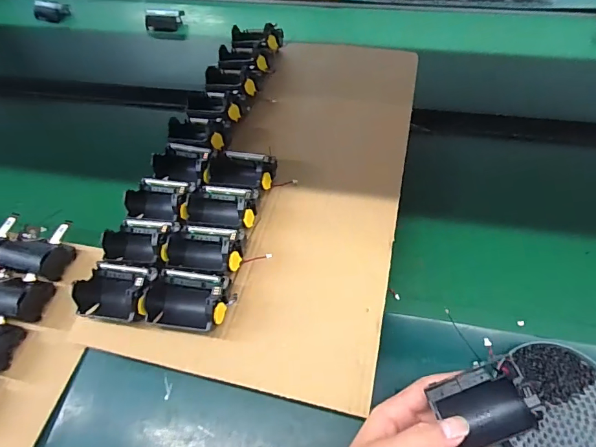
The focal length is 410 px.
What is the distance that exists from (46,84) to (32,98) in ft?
0.145

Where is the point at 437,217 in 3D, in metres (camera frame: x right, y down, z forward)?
(0.173, -0.008, 0.505)

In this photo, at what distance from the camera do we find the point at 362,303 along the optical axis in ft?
1.322

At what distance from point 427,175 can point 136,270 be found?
0.372 m

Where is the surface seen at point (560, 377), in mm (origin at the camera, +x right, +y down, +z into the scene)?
(246, 143, 384)

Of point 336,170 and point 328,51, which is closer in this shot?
point 336,170

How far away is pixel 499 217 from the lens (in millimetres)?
502

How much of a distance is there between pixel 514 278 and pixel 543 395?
0.132 metres

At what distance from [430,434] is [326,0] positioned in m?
0.788

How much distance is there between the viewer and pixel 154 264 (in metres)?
0.407

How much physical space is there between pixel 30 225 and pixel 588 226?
2.211ft

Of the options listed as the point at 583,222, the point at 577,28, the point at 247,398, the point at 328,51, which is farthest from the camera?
the point at 577,28

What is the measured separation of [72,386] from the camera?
0.435m

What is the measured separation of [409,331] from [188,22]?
71.9cm

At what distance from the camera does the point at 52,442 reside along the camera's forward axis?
411 mm

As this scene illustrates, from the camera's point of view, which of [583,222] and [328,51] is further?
[328,51]

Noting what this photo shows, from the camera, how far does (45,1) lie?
847mm

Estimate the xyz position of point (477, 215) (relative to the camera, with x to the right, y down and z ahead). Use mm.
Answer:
(224, -10, 505)

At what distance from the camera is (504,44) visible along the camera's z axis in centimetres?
77.0

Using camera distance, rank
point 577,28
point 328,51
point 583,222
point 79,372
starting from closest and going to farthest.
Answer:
point 79,372, point 583,222, point 328,51, point 577,28

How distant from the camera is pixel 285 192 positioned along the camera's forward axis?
1.599 feet

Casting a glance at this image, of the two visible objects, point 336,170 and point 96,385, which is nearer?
point 96,385

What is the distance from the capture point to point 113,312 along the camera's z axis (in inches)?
17.08
